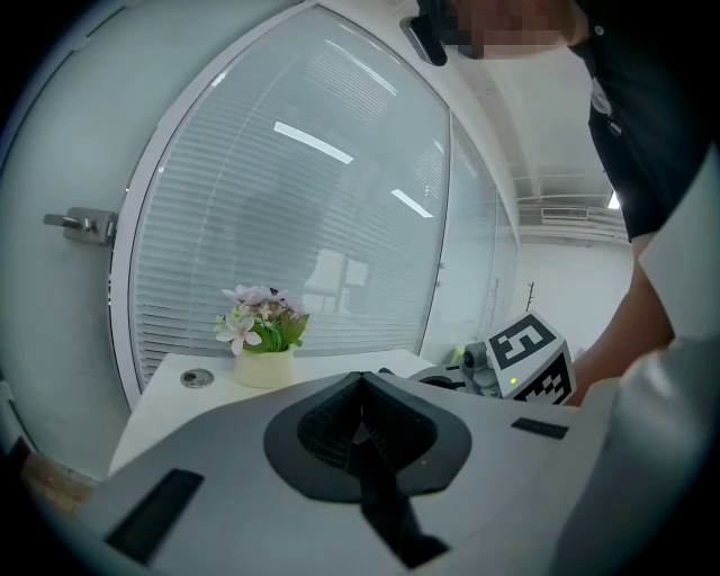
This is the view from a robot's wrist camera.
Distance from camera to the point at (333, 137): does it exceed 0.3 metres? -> Yes.
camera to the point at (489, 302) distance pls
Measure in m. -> ~1.421 metres.
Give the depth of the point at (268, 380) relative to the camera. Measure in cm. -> ~28.6 centimetres.
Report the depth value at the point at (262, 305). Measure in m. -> ~0.304 metres.
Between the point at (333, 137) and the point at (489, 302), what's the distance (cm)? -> ~178.1 centimetres.
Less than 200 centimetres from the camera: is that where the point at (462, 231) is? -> Yes.
